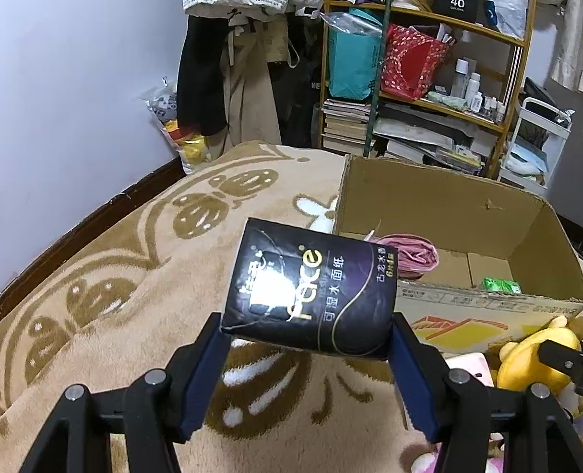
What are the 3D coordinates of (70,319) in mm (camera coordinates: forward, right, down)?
(268, -263, 96)

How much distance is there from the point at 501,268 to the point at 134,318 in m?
0.432

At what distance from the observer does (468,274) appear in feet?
0.993

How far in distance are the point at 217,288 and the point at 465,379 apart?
26.4 centimetres

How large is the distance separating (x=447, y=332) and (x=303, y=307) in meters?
0.178

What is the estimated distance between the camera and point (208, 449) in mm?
185

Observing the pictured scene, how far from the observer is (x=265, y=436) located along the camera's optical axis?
0.196 meters

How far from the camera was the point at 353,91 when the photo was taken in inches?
35.89

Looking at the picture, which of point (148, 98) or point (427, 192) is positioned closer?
point (427, 192)

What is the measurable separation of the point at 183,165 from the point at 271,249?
1.207 meters

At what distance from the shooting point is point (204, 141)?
1061 mm

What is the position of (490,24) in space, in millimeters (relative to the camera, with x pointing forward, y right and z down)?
(593, 622, -689)

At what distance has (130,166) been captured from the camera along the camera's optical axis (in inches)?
41.48

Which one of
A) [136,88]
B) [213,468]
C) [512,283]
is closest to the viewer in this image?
[213,468]

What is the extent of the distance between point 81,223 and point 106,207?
5.00 inches

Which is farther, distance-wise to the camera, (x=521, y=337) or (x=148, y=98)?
(x=148, y=98)

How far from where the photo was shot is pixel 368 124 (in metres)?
0.886

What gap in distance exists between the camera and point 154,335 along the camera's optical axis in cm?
25.4

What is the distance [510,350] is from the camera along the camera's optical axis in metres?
0.185

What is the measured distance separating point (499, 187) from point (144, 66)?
3.854ft

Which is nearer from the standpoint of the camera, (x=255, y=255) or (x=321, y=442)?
(x=255, y=255)

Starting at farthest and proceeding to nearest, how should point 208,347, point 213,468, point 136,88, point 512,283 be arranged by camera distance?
point 136,88
point 512,283
point 213,468
point 208,347

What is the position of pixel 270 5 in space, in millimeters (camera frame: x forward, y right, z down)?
(616, -66, -621)
